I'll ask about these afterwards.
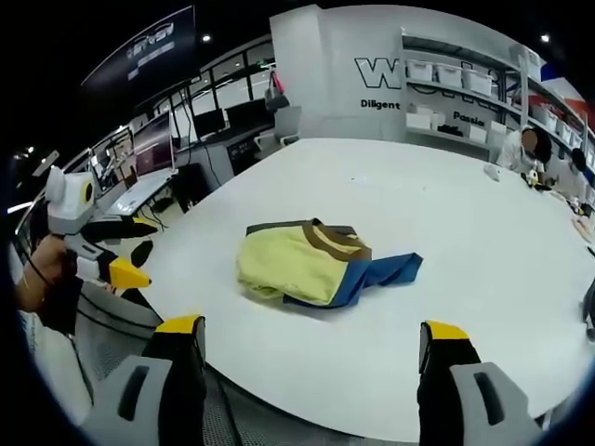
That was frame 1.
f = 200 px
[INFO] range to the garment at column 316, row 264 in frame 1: 29cm.
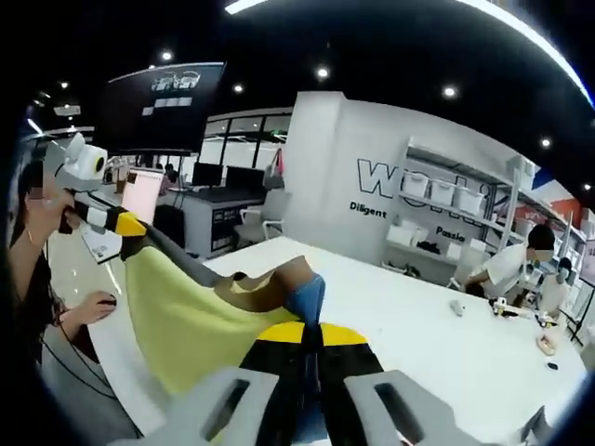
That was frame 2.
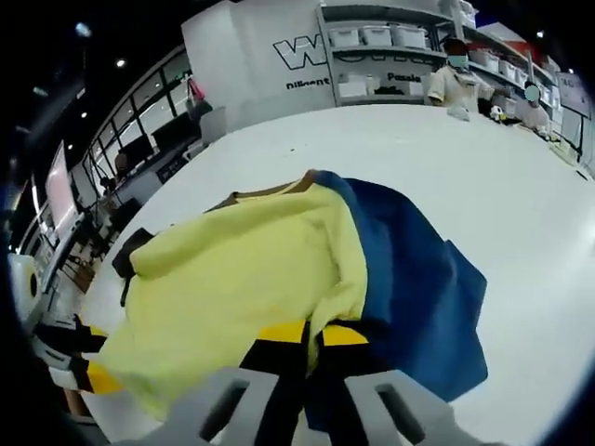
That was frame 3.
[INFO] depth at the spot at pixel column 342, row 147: 35cm.
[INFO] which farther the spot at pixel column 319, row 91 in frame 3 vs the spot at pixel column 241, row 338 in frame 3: The spot at pixel column 319, row 91 in frame 3.
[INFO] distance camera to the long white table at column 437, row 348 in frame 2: 45cm.
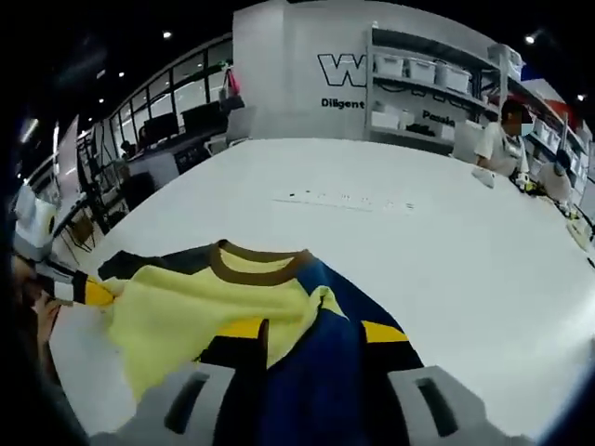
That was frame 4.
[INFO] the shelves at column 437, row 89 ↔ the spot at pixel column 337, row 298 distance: 209cm.
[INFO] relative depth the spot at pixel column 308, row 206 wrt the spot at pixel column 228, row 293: 16cm.
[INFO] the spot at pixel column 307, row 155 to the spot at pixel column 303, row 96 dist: 205cm.
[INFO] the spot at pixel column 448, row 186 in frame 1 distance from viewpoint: 51cm.
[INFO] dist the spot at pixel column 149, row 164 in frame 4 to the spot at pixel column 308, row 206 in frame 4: 230cm.
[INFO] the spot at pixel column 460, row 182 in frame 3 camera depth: 21cm.
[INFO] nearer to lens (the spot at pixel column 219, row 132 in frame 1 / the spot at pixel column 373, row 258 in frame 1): The spot at pixel column 373, row 258 in frame 1.
